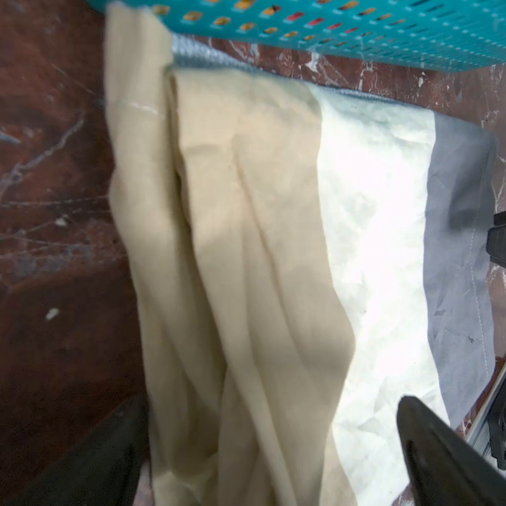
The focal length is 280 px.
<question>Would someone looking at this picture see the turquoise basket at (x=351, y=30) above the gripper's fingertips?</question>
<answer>yes</answer>
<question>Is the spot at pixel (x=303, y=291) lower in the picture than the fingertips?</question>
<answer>no</answer>
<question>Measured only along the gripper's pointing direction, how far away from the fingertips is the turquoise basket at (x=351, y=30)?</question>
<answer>8 cm</answer>
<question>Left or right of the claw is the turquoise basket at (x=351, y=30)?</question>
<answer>right</answer>
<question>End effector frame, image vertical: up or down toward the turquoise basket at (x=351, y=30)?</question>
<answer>up</answer>
